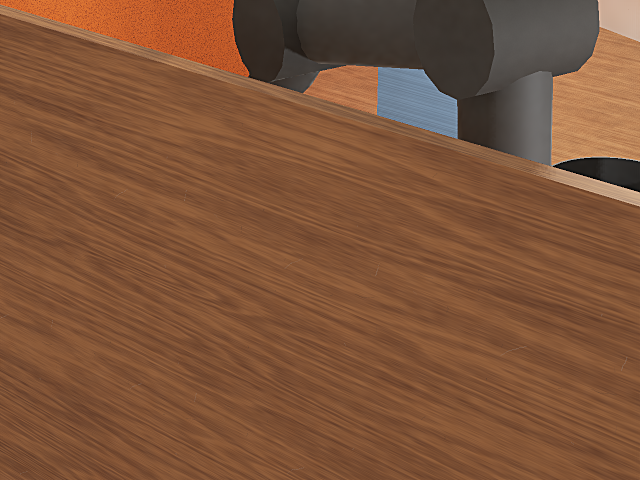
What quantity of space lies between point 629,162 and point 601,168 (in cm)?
3.8

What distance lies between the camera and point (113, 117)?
111.8 centimetres

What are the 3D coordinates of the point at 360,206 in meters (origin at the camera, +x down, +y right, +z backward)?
(-0.026, 0.031, -0.959)

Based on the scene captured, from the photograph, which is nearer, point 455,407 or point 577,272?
point 577,272

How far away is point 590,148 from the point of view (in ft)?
13.36

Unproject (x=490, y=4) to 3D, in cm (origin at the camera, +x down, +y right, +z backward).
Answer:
(-16.7, 12.1, -88.2)

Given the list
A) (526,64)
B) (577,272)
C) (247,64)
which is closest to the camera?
(577,272)

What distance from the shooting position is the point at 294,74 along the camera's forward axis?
1.17 meters

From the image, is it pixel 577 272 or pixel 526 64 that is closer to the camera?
pixel 577 272

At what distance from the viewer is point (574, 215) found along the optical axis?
2.735 ft

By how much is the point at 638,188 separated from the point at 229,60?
9.998 feet

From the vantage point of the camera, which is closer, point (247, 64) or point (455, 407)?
point (455, 407)

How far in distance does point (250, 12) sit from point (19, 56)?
22.3 centimetres

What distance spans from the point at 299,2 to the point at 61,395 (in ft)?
1.67

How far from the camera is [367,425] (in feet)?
3.42

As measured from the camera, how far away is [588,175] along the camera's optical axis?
1.70 metres

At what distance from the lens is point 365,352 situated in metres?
1.01

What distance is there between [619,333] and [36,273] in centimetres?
67.1

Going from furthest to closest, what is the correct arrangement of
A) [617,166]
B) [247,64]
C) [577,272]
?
1. [617,166]
2. [247,64]
3. [577,272]

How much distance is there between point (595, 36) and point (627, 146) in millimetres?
3256

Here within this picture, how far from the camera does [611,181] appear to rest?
1706 millimetres

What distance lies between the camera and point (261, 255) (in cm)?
105.3

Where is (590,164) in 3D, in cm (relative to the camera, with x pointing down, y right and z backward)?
(-10.3, 36.9, -169.6)
